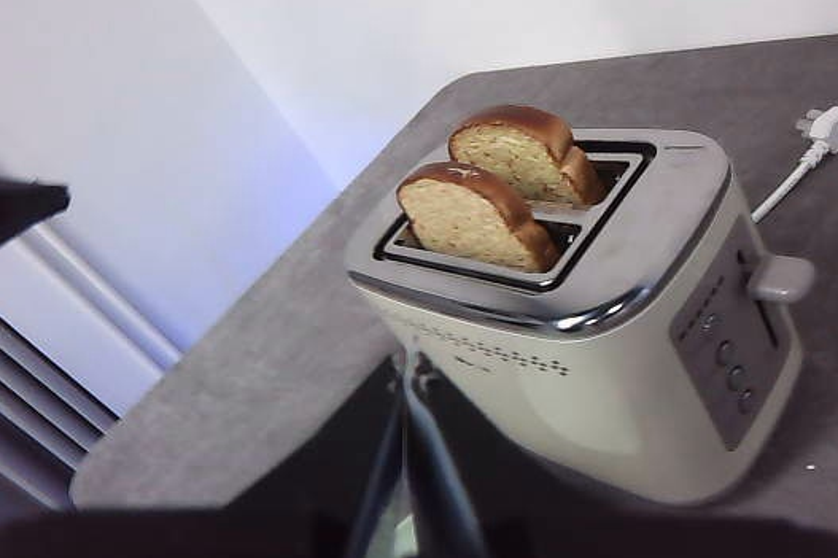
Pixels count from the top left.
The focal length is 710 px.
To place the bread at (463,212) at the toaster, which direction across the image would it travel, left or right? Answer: right
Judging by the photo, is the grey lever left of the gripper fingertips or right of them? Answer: right
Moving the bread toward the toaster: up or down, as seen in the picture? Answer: down
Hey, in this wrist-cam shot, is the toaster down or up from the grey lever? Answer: down
